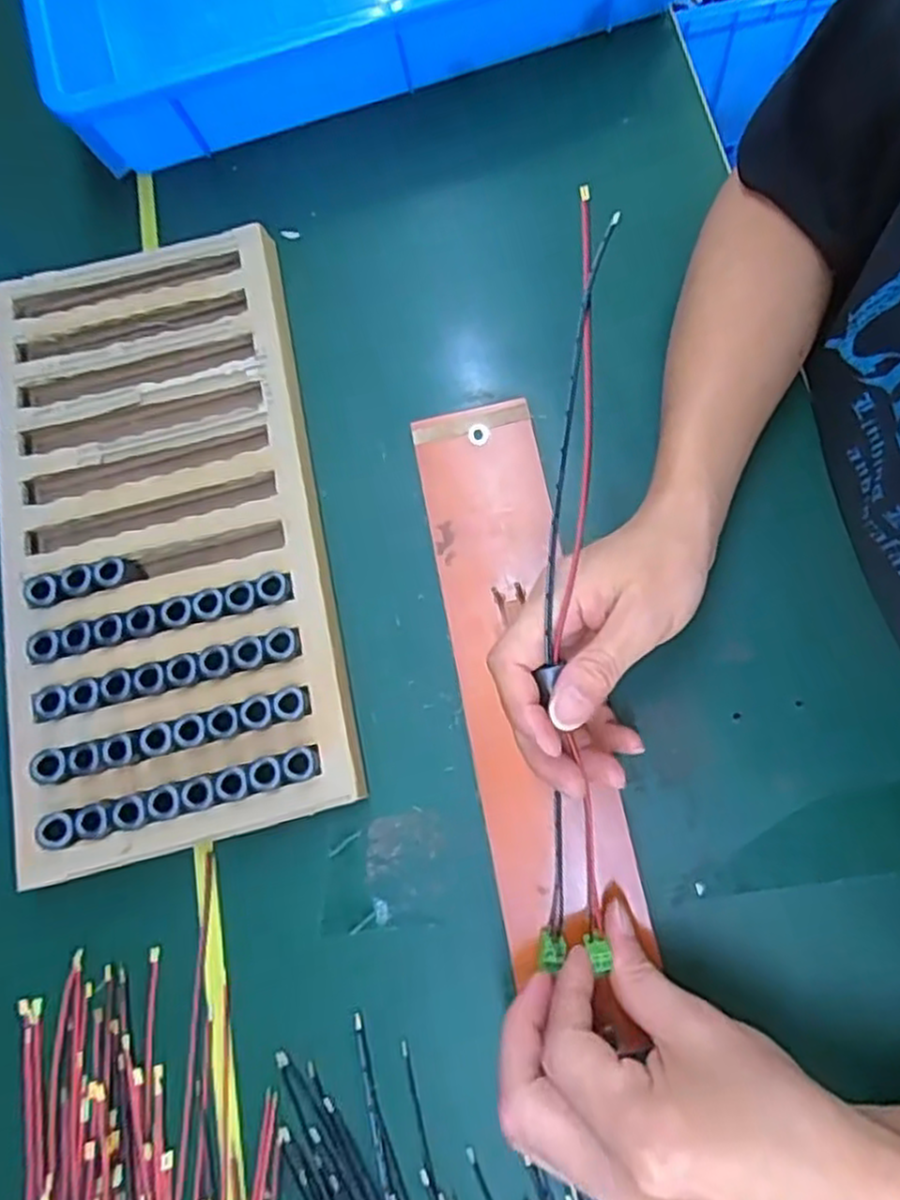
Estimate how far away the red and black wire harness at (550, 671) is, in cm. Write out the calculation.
Edges: (607, 220), (598, 979)
Physical span: about 36.0 cm
Span in the image = sqrt((607 - 598)^2 + (979 - 220)^2) = 759 px
Focal length: about 750 px
Depth = focal length * physical span / span in the image = 750 * 36.0 / 759 = 35.6 cm
